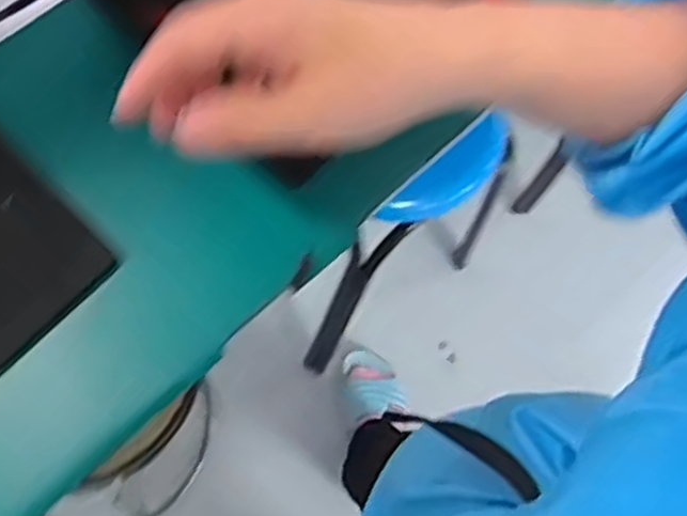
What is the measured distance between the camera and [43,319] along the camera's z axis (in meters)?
0.60

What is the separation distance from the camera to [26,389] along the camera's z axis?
593 mm

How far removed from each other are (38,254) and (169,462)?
620 millimetres

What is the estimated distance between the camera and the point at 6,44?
55.3 centimetres

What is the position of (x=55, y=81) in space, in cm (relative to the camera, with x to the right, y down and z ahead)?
(-22.4, -13.7, 57.2)

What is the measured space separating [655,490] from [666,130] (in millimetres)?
132

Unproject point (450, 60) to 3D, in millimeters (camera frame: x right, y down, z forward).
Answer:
(37, -71, 286)

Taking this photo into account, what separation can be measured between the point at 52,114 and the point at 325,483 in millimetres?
800

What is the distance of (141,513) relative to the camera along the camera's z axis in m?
1.09

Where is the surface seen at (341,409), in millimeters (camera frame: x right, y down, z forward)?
(-10, 230, 1242)

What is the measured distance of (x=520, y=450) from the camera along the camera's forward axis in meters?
0.47

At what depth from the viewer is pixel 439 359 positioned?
134.3 centimetres

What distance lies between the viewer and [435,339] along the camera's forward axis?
139.7cm

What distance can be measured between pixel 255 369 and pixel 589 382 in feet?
1.78

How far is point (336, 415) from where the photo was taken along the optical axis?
124.1cm

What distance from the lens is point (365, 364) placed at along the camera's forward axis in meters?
1.26
